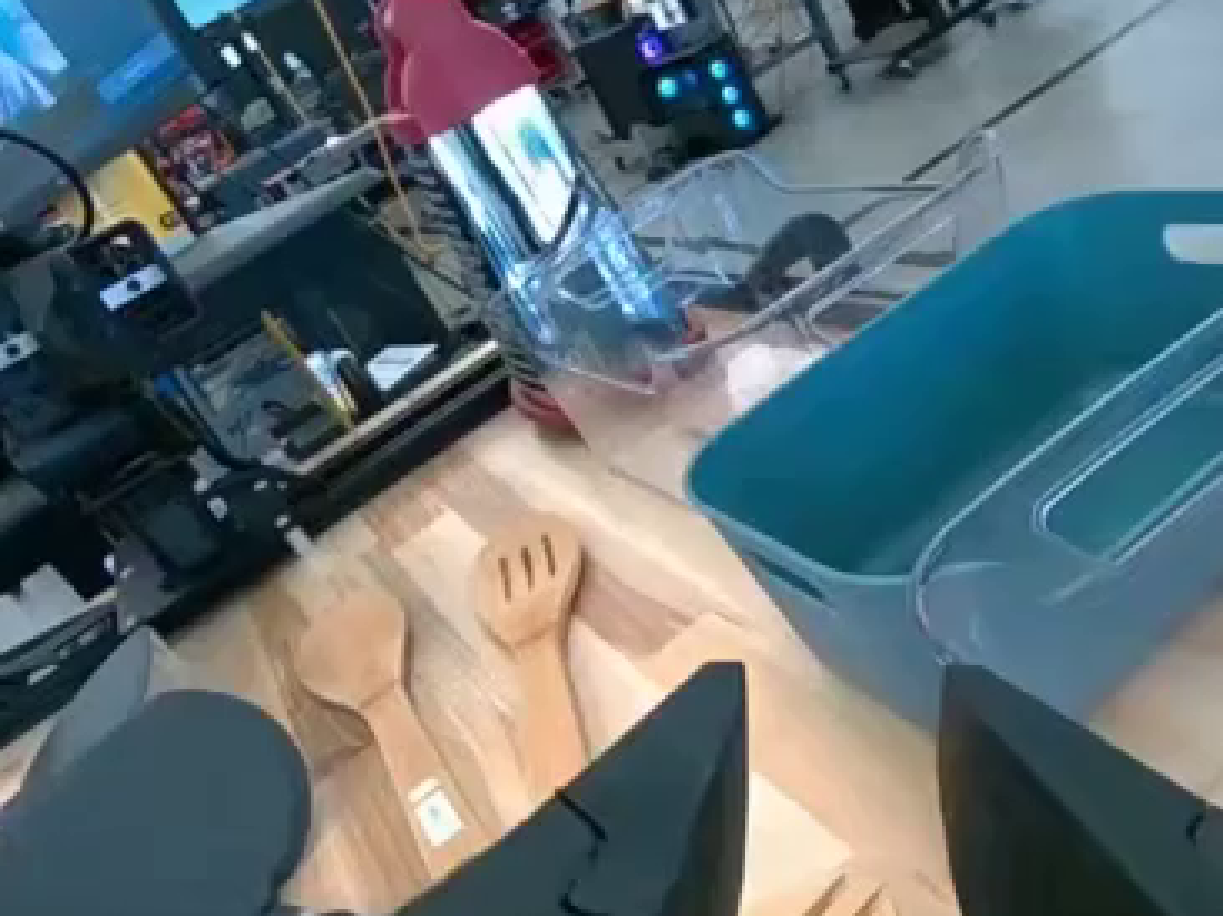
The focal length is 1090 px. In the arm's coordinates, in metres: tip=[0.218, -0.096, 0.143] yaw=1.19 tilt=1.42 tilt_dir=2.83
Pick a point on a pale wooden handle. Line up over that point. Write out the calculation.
Pale wooden handle: at (553, 737)
Spot straight below the gripper: below the picture
Offset right in the picture ≈ -0.160 m
Offset up in the picture ≈ 0.234 m
Picture right, in the arm's axes = (cos(yaw), sin(yaw)) = (cos(1.19), sin(1.19)) = (0.372, 0.928)
Picture up, in the arm's axes = (-sin(yaw), cos(yaw)) = (-0.928, 0.372)
Move = offset right × picture right + offset up × picture up = -0.160 × (0.372, 0.928) + 0.234 × (-0.928, 0.372) = (-0.277, -0.061) m
New position = tip + move = (0.218, -0.096) + (-0.277, -0.061) = (-0.059, -0.157) m
Distance to move = √((-0.277)² + (-0.061)²) = 0.284 m
Lined up before moving (within 0.02 m)? 0.284 ≥ 0.02, so no
